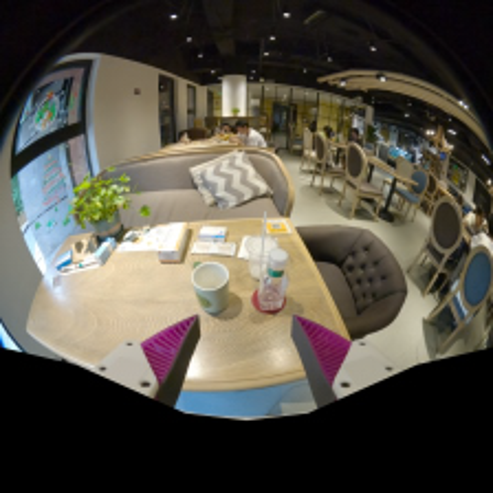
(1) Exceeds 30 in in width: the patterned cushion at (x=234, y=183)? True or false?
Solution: false
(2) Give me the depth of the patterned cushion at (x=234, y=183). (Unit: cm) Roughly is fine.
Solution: 131 cm
